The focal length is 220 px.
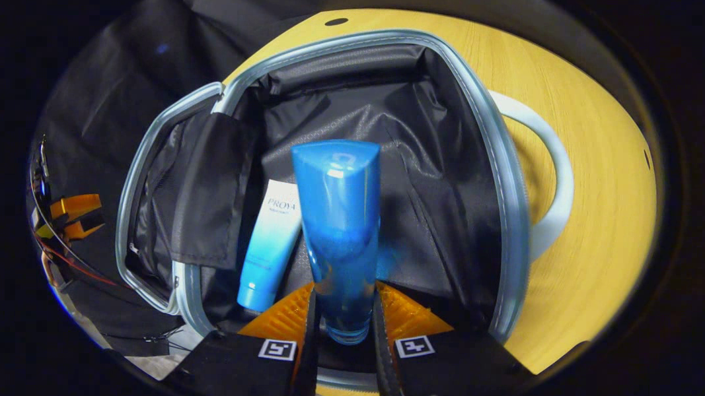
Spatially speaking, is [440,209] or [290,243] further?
[290,243]

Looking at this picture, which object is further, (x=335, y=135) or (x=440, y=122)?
(x=335, y=135)

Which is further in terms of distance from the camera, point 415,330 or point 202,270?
point 202,270

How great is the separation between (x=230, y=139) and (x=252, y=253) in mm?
124

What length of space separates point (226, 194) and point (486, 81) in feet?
1.155

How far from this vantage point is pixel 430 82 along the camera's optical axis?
174 millimetres

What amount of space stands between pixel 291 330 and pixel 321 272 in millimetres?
37

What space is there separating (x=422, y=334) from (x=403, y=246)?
0.088m

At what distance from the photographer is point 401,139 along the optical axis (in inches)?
6.91

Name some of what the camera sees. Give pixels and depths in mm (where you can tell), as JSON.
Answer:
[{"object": "wooden table", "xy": [587, 169]}, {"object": "blue bottle", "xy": [338, 228]}, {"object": "open suitcase", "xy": [495, 169], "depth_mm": 108}]

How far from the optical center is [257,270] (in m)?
0.159

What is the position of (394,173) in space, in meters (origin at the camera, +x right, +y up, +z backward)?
(0.034, 0.022, -0.171)

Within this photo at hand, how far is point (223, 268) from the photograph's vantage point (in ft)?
0.482

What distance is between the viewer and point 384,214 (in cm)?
16.4

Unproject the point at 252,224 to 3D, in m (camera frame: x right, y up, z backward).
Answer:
(-0.097, -0.029, -0.188)

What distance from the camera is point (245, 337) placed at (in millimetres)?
61

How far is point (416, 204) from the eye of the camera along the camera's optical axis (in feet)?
0.524

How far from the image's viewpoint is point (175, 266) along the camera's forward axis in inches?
4.53
